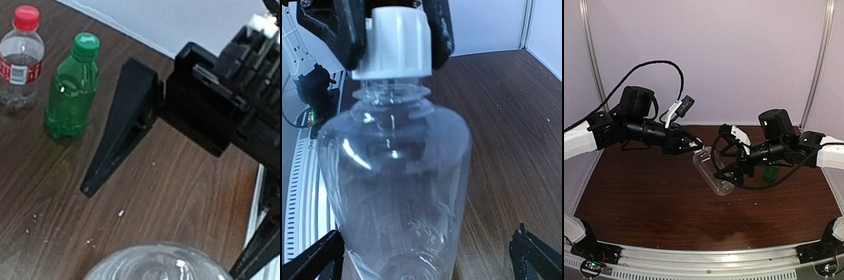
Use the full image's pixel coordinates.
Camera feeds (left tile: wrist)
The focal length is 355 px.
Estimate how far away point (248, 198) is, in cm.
55.1
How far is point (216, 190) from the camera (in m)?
0.536
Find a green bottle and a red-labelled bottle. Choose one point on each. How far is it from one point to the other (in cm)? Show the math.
Green bottle: pixel (70, 97), depth ≈ 42.6 cm
Red-labelled bottle: pixel (19, 66), depth ≈ 41.7 cm
Offset in the image plane ≈ 7.7 cm
Depth offset = 42.6 - 41.7 = 0.9 cm
Distance = sqrt(offset in the image plane^2 + depth offset^2) = sqrt(7.7^2 + 0.9^2) = 7.8 cm
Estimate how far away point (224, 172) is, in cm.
56.4
